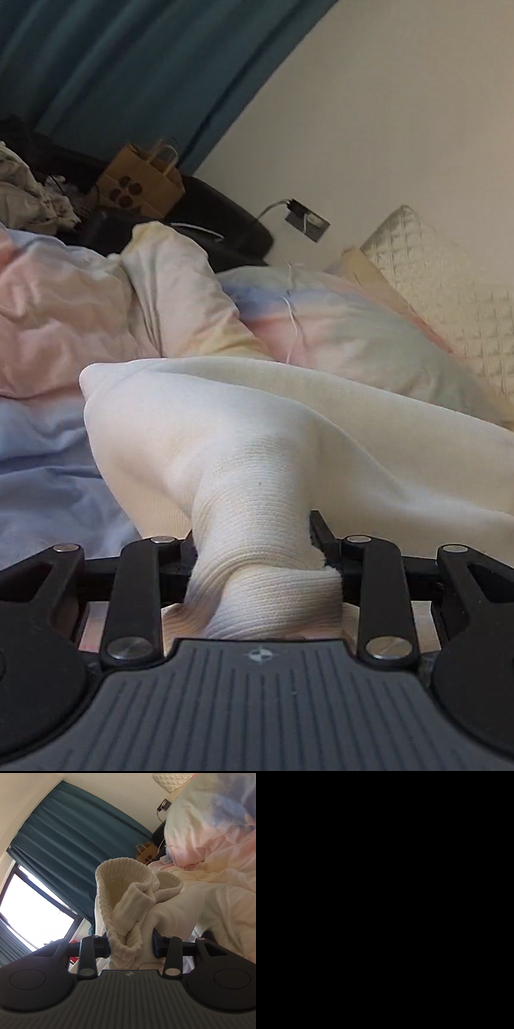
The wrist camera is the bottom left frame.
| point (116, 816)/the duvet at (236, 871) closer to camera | The duvet at (236, 871) |
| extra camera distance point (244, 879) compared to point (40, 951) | 16 cm |
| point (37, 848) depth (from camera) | 160 cm |
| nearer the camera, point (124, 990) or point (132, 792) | Point (124, 990) |
